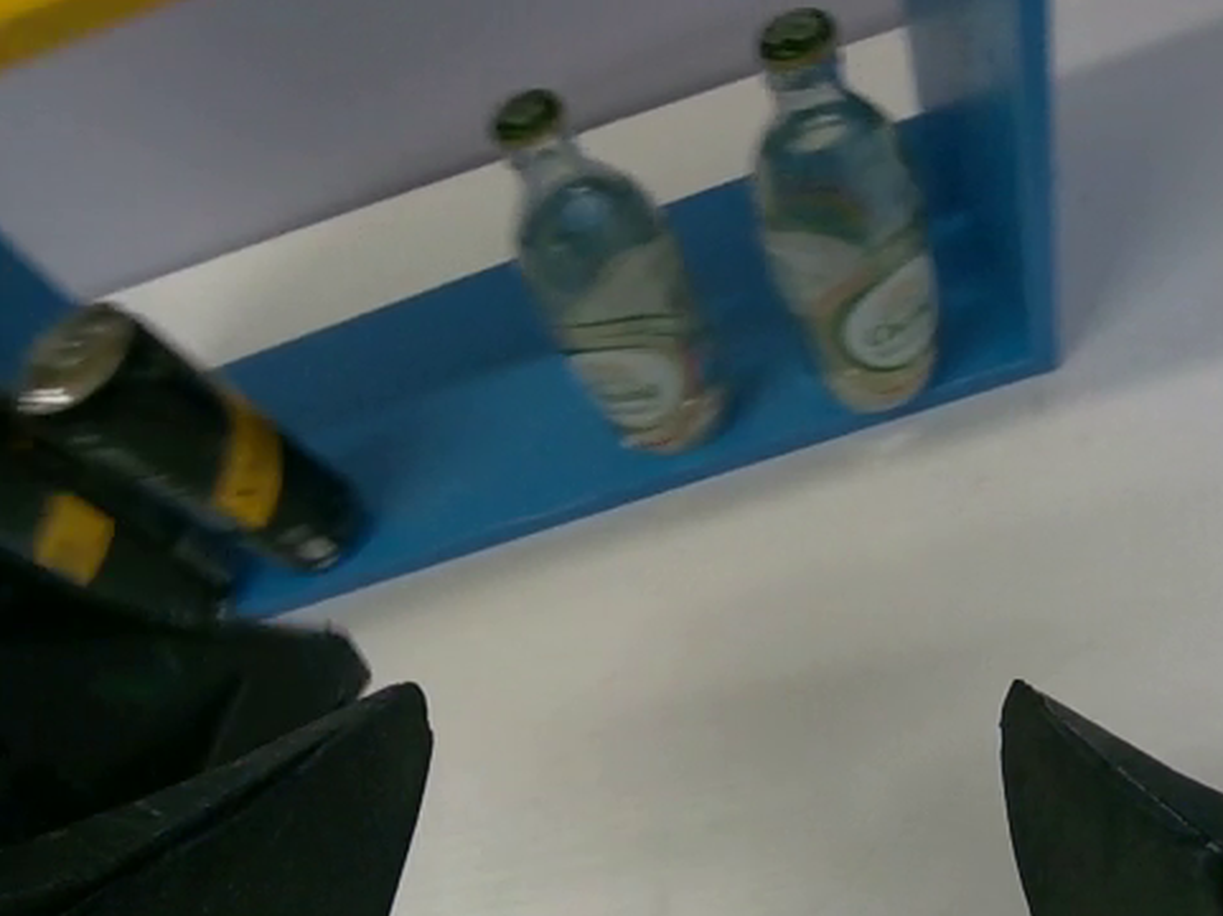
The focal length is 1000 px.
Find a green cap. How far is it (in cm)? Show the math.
Pixel: (802, 36)
Endpoints: (761, 47), (837, 28)
Apparent size = sqrt((837 - 761)**2 + (47 - 28)**2) = 78 px
Physical size ~ 2.6 cm
Distance from the camera = focal length * physical size / apparent size = 1000 * 2.6 / 78 = 33.3 cm
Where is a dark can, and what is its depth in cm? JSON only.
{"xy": [110, 393], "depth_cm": 38.6}
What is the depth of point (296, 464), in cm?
47.0
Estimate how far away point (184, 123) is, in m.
0.63
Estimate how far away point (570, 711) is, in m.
0.44
